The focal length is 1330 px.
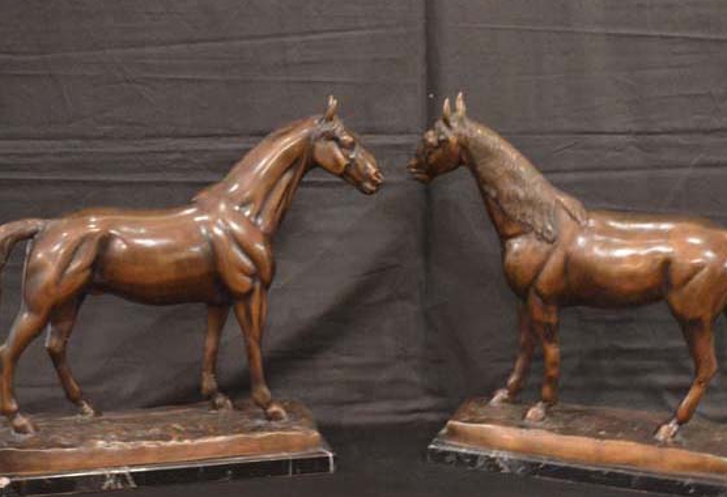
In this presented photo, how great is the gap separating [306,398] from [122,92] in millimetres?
582

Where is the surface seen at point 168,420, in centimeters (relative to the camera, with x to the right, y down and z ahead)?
(-28, 24, 190)

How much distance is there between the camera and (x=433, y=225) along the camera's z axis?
220cm

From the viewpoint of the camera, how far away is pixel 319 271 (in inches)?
86.7

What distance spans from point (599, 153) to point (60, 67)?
34.2 inches

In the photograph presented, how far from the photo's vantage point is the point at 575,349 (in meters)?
2.21

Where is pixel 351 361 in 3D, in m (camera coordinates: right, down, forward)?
(-0.02, 0.19, 2.23)

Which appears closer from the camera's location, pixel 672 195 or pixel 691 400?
pixel 691 400

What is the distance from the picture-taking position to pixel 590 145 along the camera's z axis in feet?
7.09

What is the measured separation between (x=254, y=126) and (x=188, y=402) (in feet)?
1.52

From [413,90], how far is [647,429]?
0.67 metres

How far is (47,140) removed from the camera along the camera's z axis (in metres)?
2.10

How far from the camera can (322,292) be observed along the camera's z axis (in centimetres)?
220

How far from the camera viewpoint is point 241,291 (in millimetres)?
1855

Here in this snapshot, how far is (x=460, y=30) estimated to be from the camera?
2140 mm

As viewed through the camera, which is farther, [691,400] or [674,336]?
[674,336]

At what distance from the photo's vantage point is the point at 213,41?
2.12 m

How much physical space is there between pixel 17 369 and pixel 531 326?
0.84m

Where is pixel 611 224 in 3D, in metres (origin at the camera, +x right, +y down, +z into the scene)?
(0.34, -0.03, 1.85)

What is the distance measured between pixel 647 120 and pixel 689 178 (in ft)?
0.38
